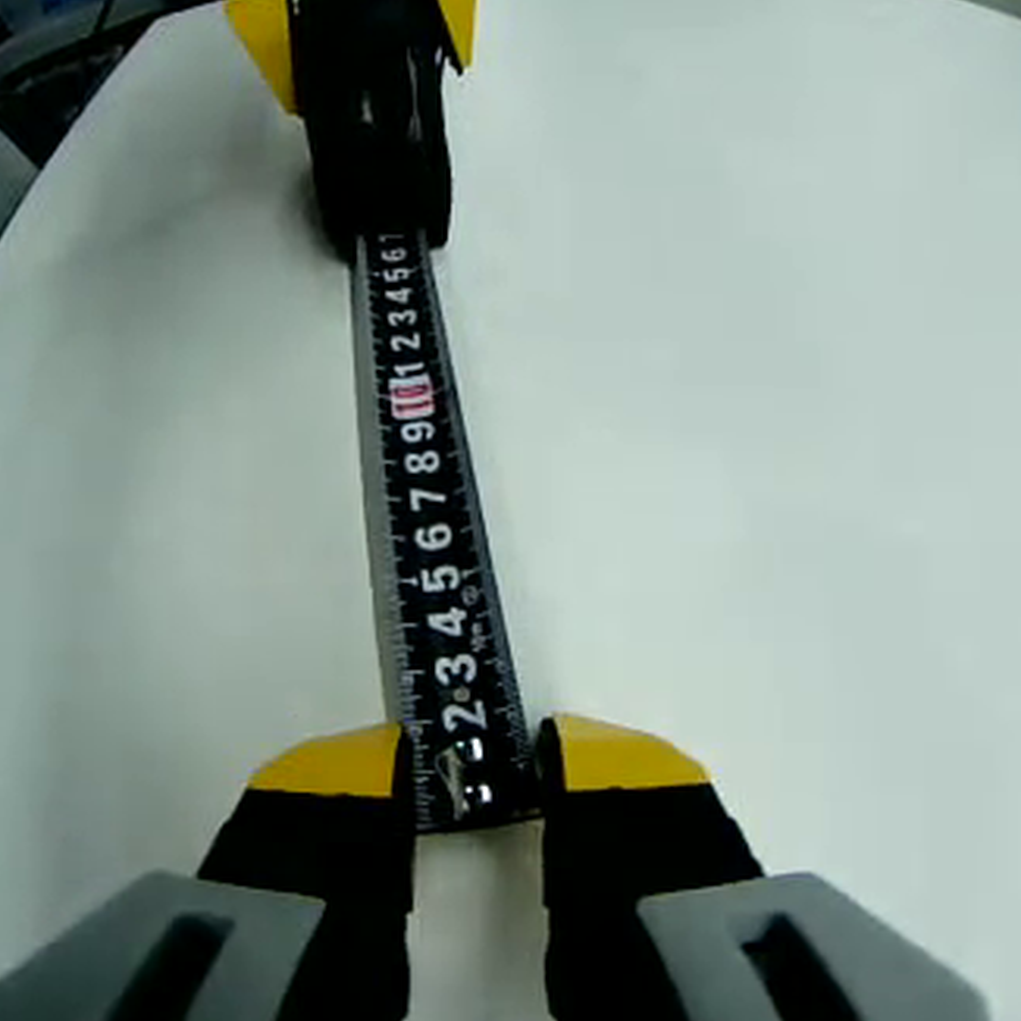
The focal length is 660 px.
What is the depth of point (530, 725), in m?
0.127
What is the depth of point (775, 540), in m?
0.150
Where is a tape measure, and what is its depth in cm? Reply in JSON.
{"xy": [449, 659], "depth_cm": 12.6}
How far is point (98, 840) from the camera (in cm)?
10.8
